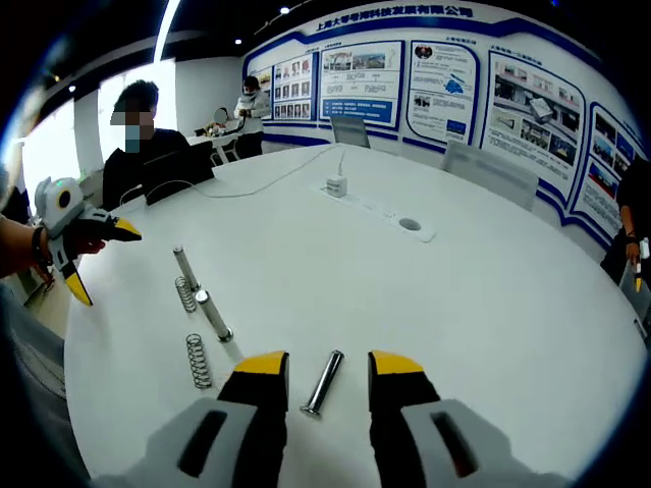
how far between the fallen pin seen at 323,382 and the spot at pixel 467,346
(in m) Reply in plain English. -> About 0.146 metres, straight-line.
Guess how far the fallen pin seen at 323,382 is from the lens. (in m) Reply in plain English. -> It's roughly 0.133 metres from the lens.
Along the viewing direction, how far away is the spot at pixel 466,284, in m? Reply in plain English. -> I'd say 0.234 metres.
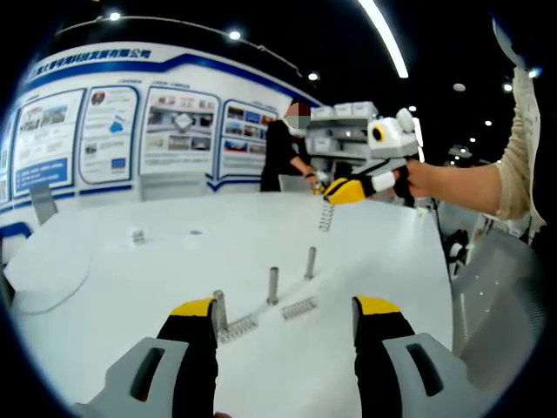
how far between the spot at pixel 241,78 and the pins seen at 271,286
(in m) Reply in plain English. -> About 2.770 metres, straight-line.
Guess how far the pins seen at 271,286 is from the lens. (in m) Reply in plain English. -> It's roughly 0.233 metres from the lens.
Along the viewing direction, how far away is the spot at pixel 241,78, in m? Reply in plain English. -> I'd say 2.064 metres.
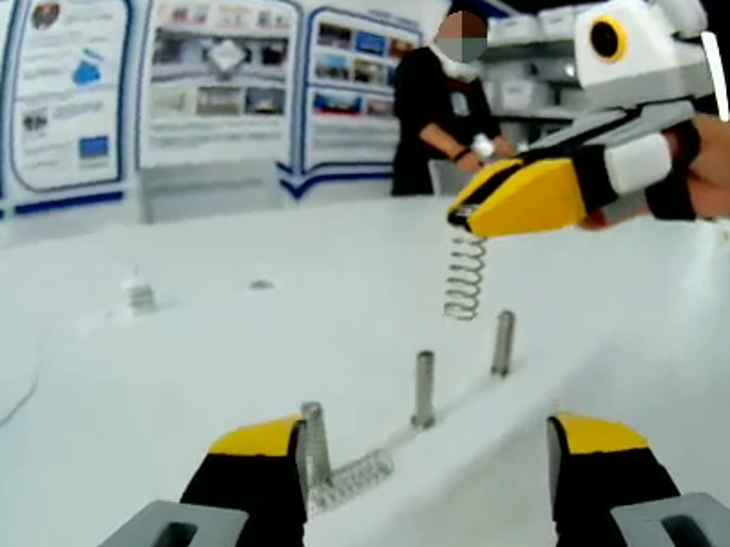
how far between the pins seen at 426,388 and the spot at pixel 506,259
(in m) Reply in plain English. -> About 0.457 metres, straight-line.
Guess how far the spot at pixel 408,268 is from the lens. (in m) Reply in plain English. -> It's roughly 0.583 metres from the lens.
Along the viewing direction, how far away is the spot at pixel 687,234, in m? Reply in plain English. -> I'd say 0.856 metres.
